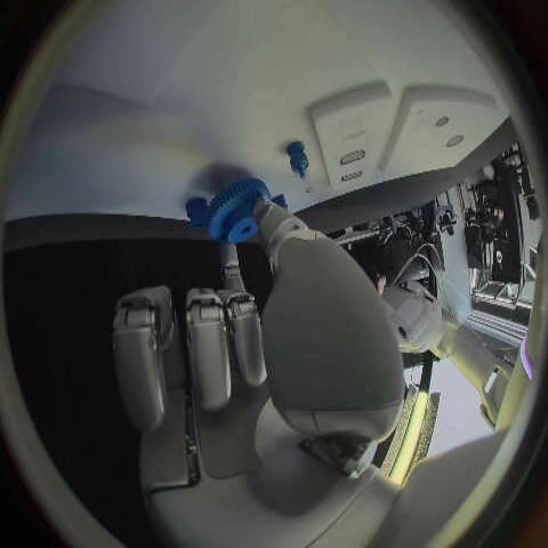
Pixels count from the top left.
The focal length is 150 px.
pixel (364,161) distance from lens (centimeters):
11.6
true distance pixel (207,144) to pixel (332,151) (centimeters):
9.2
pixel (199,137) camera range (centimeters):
7.2
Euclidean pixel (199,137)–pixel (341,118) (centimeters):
8.6
